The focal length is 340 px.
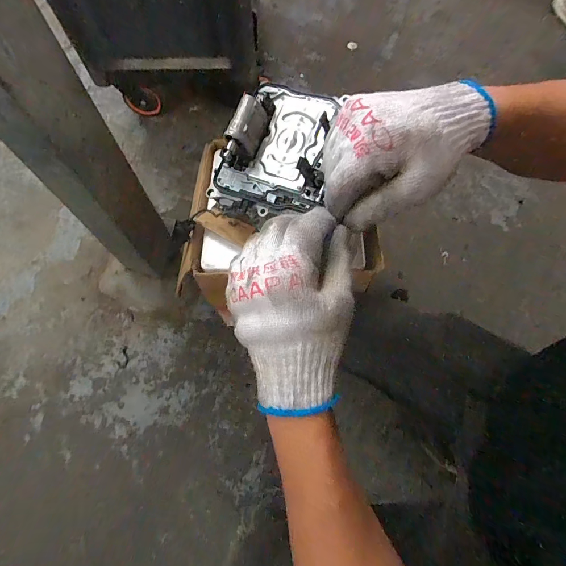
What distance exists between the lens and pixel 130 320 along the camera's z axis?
2.744 feet

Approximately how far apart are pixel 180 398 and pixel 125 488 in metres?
0.196

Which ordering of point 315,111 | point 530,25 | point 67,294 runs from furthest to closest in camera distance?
point 530,25 → point 67,294 → point 315,111

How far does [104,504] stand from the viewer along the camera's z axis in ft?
2.176

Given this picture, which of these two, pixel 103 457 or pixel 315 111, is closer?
pixel 315 111

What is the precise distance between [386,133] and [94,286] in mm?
860

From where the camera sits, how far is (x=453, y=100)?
227 mm

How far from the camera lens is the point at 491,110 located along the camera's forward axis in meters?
0.231

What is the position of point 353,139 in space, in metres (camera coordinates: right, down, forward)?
(0.047, -0.096, 0.224)

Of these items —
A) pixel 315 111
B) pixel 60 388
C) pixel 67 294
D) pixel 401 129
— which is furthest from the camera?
pixel 67 294

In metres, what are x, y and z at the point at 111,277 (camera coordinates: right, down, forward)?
(-0.442, -0.015, 0.869)

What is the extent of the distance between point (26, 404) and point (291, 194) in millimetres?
784

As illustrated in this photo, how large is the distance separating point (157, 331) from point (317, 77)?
1035 millimetres

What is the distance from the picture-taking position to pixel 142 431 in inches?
29.05

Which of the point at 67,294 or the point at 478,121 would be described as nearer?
the point at 478,121

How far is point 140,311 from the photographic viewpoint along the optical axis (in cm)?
84.3

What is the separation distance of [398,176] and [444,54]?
135.8 centimetres

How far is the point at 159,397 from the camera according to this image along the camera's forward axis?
0.765 metres

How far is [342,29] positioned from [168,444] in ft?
5.588

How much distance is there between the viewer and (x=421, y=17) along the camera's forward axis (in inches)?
56.51

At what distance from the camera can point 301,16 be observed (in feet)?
4.852

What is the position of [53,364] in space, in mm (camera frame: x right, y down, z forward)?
(-545, 194, 800)

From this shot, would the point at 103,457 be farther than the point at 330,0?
No
